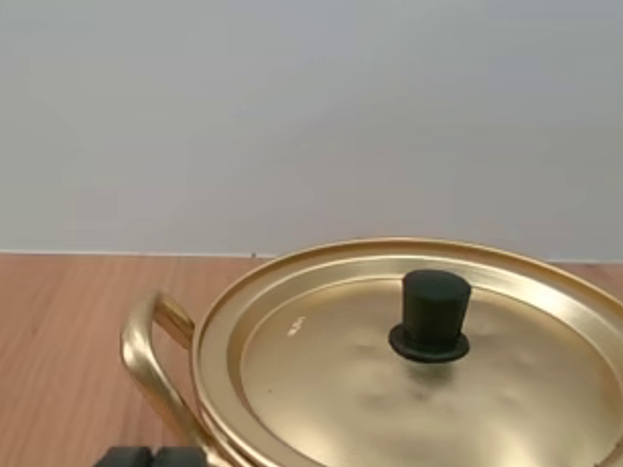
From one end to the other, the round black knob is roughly 3.2 centimetres.
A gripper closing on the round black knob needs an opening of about 2.0 centimetres.
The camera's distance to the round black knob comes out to 26.4 centimetres.
